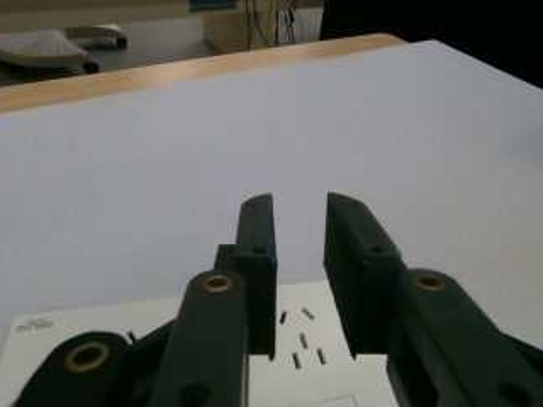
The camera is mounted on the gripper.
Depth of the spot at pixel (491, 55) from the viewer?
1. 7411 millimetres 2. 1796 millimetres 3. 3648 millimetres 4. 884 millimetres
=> 4
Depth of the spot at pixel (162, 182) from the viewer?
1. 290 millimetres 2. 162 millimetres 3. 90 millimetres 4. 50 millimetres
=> 1
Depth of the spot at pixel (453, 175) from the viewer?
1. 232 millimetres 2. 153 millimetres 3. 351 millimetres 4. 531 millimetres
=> 3
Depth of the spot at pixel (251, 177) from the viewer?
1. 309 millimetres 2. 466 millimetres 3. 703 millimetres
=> 1
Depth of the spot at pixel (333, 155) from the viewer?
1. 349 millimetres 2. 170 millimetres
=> 1
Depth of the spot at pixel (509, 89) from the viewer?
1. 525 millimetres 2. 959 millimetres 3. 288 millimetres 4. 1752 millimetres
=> 1
